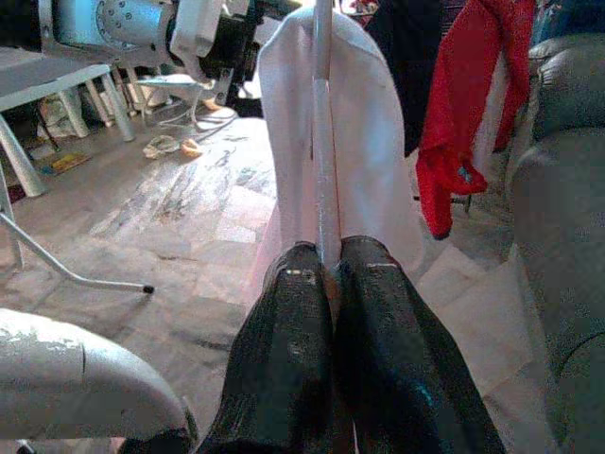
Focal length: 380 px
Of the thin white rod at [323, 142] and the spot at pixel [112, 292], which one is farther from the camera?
The spot at pixel [112, 292] is further.
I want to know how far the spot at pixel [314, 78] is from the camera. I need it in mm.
126mm.
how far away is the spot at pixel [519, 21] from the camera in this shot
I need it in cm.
The camera is 73.9cm from the spot at pixel [519, 21].
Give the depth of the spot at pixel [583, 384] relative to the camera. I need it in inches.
Depth: 17.6in.
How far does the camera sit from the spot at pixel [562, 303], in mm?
The camera is 523mm from the spot at pixel [562, 303].
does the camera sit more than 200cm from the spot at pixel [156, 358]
No.
